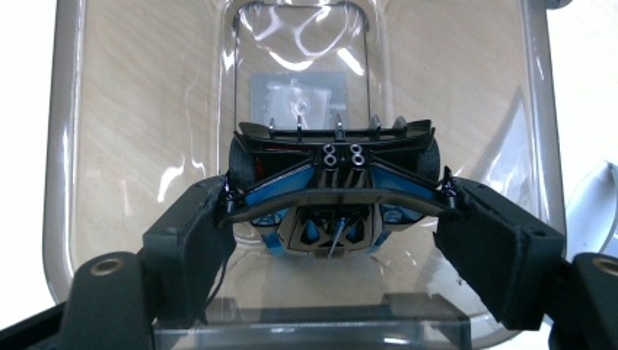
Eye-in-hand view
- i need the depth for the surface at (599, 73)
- 9.6 in
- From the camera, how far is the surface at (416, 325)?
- 3.8 in
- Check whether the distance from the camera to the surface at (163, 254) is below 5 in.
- yes
